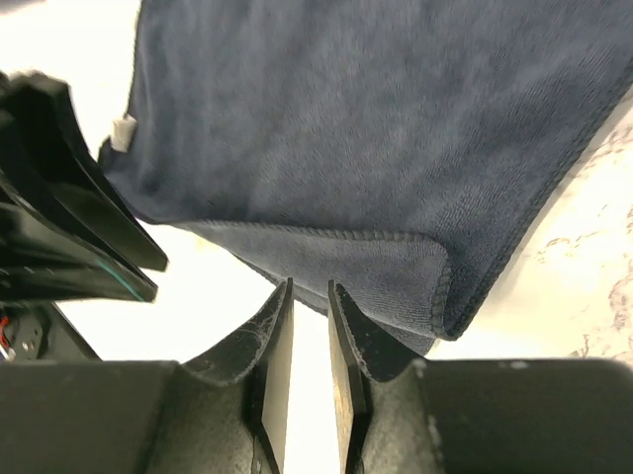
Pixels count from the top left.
The surface at <435, 38> closer than 31 cm to the lens?
(a) Yes
(b) No
(a) Yes
Camera-to-surface at <221, 23> range?
(a) 25 cm
(b) 51 cm
(a) 25 cm
What distance is the surface at <496, 229> from the camera at?
(a) 35 cm
(b) 18 cm
(b) 18 cm
Depth order question: does the surface at <169, 78> come after the surface at <340, 225> going away from the camera?
(a) No
(b) Yes
(b) Yes
